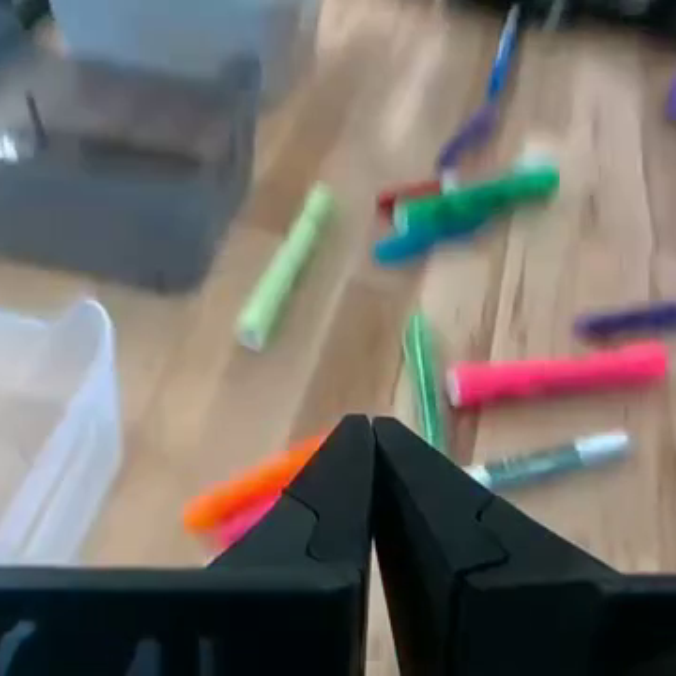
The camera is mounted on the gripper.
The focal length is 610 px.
Prompt: Lateral offset direction of the orange marker seen at x=246, y=496 relative to the TCP: left or right?
Response: Left

Prompt: After a 0.08 m push forward along its pointing axis, is the end effector still shy of the orange marker seen at x=246, y=496?
Response: Yes

Prompt: Vertically, in the gripper's view, how far is the orange marker seen at x=246, y=496 from the jaws' center line? Roughly is fine.
Response: Down 0.10 m

